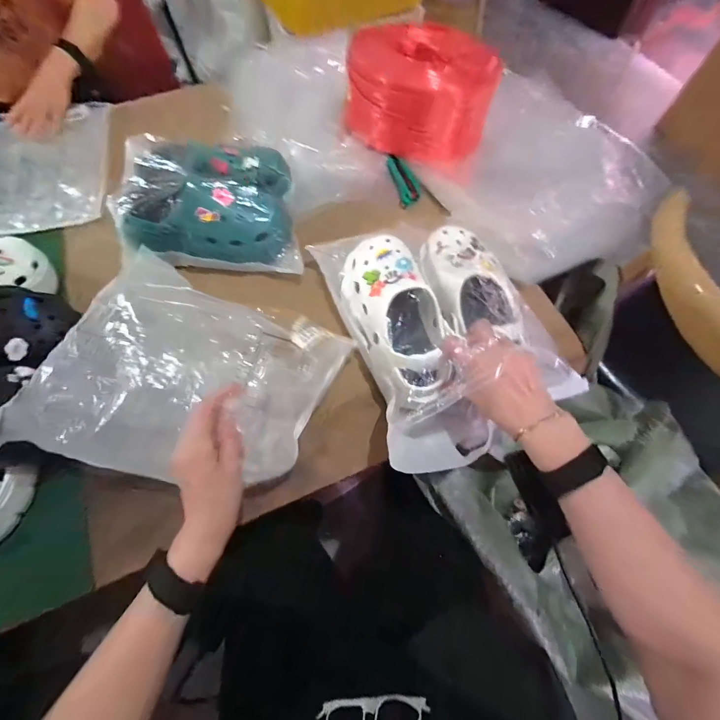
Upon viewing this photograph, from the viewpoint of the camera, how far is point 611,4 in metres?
1.704

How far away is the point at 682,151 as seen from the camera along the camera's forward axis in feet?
4.432

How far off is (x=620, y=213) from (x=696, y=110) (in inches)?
52.04

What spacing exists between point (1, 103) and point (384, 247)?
90.9cm

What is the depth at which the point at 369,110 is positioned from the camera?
26.59 inches

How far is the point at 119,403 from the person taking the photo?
1.249 ft

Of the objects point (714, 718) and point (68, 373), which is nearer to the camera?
point (714, 718)

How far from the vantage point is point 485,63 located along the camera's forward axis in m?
0.597

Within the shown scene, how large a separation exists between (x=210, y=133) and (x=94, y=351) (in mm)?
712

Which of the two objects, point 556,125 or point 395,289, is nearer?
point 395,289

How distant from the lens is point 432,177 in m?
0.702

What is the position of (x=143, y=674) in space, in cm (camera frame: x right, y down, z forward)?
(-17.7, 25.8, 28.6)

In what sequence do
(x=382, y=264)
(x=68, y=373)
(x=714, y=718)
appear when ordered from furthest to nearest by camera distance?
(x=382, y=264)
(x=68, y=373)
(x=714, y=718)

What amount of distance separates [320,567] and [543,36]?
2.749m

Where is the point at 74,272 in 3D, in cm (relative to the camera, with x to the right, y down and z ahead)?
(-48.5, -14.8, 59.3)

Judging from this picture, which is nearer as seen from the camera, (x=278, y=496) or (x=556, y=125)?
(x=278, y=496)

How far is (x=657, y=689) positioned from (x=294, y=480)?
381 millimetres

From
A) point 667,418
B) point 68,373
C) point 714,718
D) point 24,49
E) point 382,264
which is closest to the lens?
point 714,718

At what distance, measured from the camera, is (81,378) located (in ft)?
1.278

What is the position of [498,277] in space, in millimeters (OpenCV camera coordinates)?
(188, -112, 475)

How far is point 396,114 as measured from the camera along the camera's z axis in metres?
0.670

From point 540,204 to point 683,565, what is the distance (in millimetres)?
568

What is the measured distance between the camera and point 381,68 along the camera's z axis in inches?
25.01
